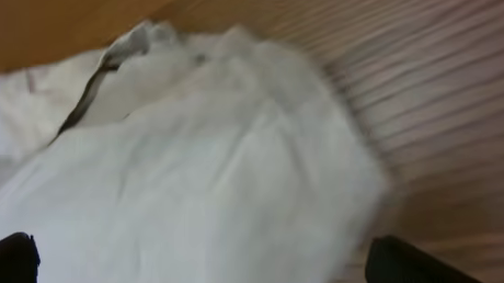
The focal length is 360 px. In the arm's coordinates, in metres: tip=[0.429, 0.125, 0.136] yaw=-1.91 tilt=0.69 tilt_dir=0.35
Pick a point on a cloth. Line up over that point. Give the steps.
Cloth: pixel (194, 202)
Going straight down, the gripper lands at: (292, 205)
Error right in the image: about -0.055 m
Error up in the image: about -0.001 m
Image right, in the arm's axes = (cos(yaw), sin(yaw)) = (cos(-1.91), sin(-1.91)) = (-0.333, -0.943)
Image up, in the arm's axes = (-sin(yaw), cos(yaw)) = (0.943, -0.333)
Move = error right * image right + error up * image up = -0.055 * (-0.333, -0.943) + (-0.001) * (0.943, -0.333) = (0.017, 0.052) m
Goal = tip + move = (0.429, 0.125) + (0.017, 0.052) = (0.446, 0.177) m
Length of the move = sqrt(0.017^2 + 0.052^2) = 0.055 m
Lined up before moving (within 0.02 m)? 0.055 >= 0.02, so no
